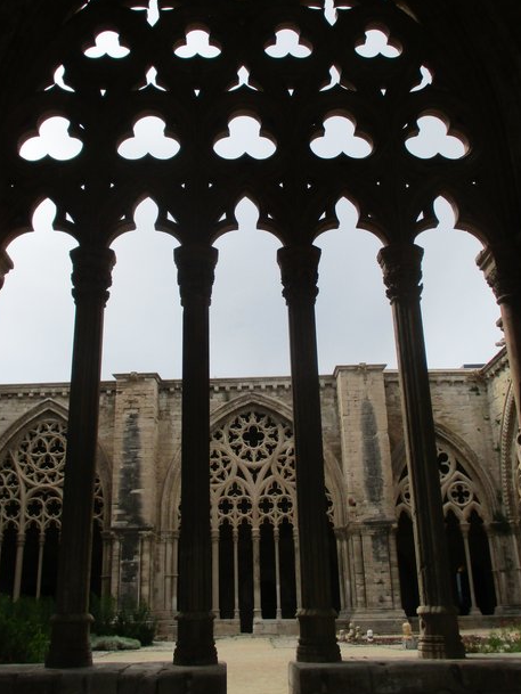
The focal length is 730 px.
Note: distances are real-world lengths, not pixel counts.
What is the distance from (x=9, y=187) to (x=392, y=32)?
11.0ft

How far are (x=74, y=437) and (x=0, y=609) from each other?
5.60 m

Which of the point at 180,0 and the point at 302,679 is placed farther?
the point at 180,0

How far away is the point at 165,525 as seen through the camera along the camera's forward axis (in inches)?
697

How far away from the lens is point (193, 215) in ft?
17.5

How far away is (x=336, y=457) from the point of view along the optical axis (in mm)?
18447

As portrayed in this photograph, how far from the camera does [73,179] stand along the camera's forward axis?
5.42 metres

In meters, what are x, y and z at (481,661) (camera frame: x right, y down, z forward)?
(1.23, 1.74, 4.22)

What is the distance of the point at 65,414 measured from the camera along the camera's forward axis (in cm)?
1841

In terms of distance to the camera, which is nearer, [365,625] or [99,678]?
[99,678]

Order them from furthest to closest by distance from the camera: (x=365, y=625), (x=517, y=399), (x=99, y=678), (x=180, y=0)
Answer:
(x=365, y=625) → (x=180, y=0) → (x=517, y=399) → (x=99, y=678)

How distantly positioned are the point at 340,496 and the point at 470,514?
10.5 feet

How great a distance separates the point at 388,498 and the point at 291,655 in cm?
625

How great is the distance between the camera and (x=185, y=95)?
18.9ft

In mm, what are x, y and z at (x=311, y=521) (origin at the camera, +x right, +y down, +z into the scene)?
(319, 1087, 4662)

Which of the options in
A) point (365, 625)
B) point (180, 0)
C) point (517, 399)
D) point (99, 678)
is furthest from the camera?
point (365, 625)

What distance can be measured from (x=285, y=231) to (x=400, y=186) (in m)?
0.95

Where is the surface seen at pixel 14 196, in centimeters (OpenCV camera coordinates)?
(-182, -111, 532)

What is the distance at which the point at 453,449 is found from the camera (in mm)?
18308

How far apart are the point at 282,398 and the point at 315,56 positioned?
13355 millimetres

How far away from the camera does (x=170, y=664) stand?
4301mm

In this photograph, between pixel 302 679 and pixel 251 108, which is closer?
pixel 302 679

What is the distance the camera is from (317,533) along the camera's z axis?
4.66 m
